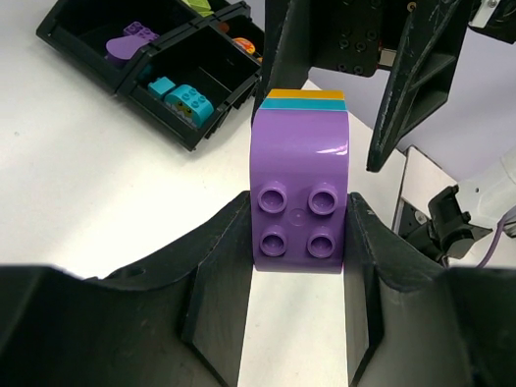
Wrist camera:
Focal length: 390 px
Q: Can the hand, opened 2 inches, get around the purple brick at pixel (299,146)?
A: Yep
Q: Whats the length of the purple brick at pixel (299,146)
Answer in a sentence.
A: I'd say 2.2 inches.
